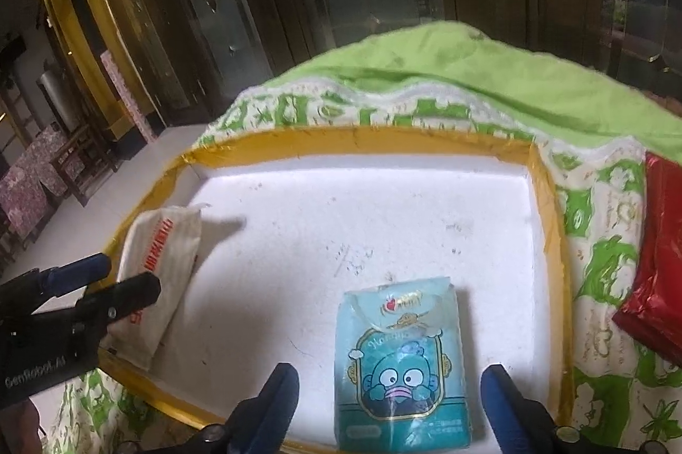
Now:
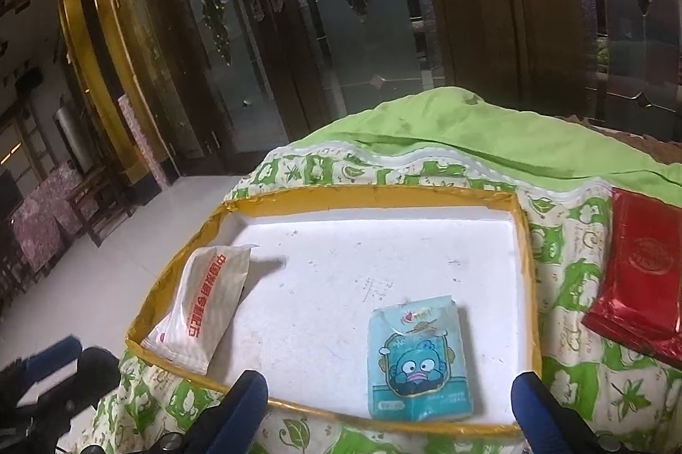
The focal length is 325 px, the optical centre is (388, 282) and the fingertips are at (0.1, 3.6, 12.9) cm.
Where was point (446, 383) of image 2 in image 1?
[437, 406]
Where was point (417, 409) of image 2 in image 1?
[397, 439]
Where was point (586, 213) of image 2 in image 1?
[618, 177]
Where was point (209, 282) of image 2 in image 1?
[155, 253]
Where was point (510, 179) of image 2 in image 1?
[524, 127]
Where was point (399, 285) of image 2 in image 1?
[381, 255]
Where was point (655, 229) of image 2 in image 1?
out of view
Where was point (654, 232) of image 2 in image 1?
out of view
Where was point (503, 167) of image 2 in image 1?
[517, 112]
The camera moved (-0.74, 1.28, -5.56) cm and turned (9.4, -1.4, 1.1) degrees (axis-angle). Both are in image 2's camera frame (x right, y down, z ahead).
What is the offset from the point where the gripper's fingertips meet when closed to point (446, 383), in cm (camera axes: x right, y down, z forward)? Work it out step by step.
Same point in image 1: (437, 406)
Lens distortion: small
With the camera's turn undone = (437, 406) rotated by (-9.4, 1.4, -1.1) degrees = (453, 471)
Parallax in y = 471 − 383 = 88 px
Pixels from centre = 471 − 282 = 189 px
Depth = (focal length × move down − pixels from centre × move ahead) / parallax = (325 × 1.28 − 189 × (-5.56)) / 88 = (416 − (-1050.84)) / 88 = 1466.84 / 88 = 16.7 cm
Right of the camera ≈ 3.1 cm
Down from the camera ≈ 5.5 cm
From the fingertips = (right, down, depth) − fingertips = (3.1, 5.5, 16.7) − (0.1, 3.6, 12.9) = (3.0, 1.9, 3.8) cm
Between the fingers? no
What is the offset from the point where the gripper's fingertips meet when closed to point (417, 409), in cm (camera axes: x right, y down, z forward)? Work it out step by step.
Same point in image 1: (397, 439)
Lens distortion: small
With the camera's turn undone = (397, 439) rotated by (-9.4, 1.4, -1.1) degrees = (410, 511)
Parallax in y = 511 − 409 = 102 px
Pixels from centre = 511 − 282 = 229 px
Depth = (focal length × move down − pixels from centre × move ahead) / parallax = (325 × 1.28 − 229 × (-5.56)) / 102 = (416 − (-1273.24)) / 102 = 1689.24 / 102 = 16.6 cm
Right of the camera ≈ 1.5 cm
Down from the camera ≈ 6.9 cm
From the fingertips = (right, down, depth) − fingertips = (1.5, 6.9, 16.6) − (0.1, 3.6, 12.9) = (1.4, 3.3, 3.7) cm
Between the fingers? no
